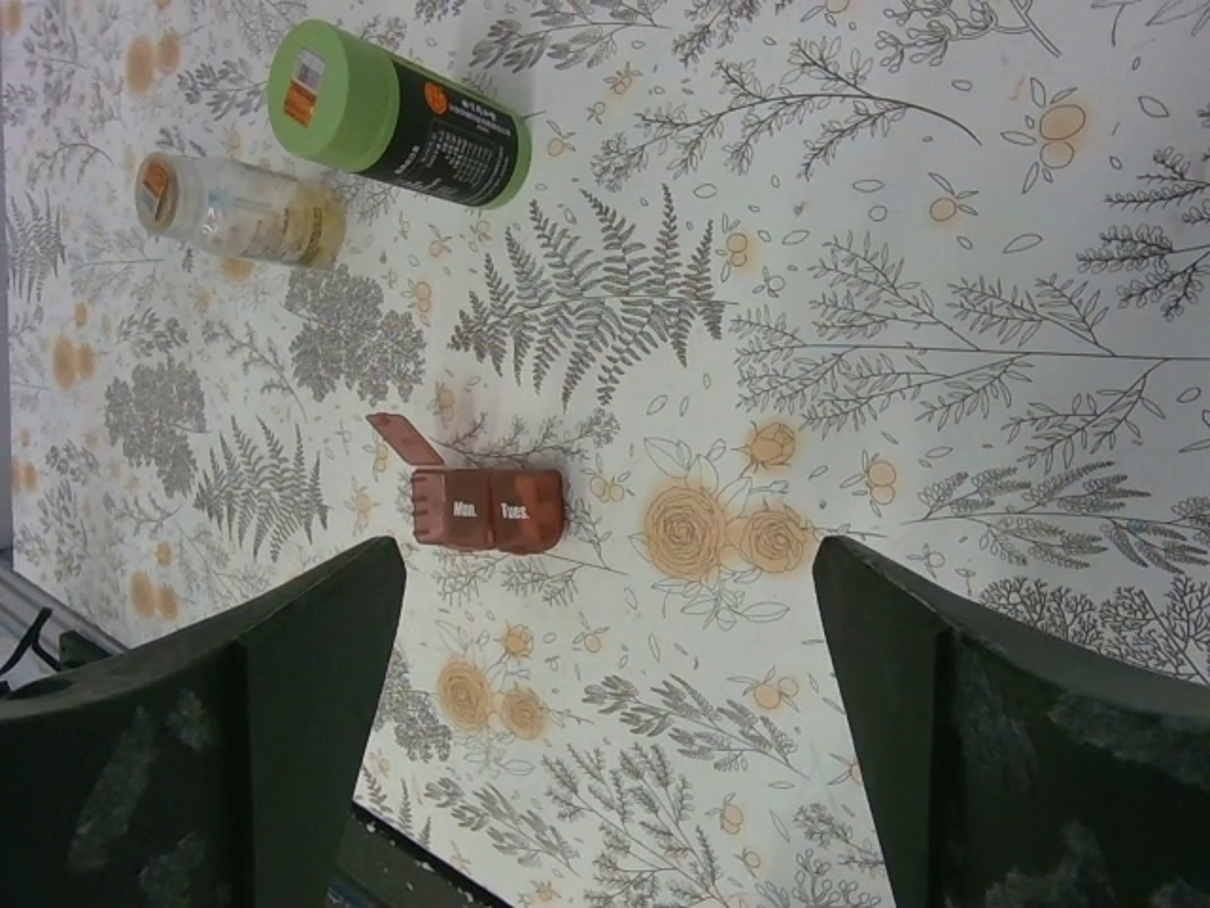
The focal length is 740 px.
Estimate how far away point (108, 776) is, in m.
0.064
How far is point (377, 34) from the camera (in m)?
0.404
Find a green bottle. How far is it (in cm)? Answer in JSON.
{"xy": [354, 108], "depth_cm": 27.2}
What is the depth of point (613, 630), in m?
0.354
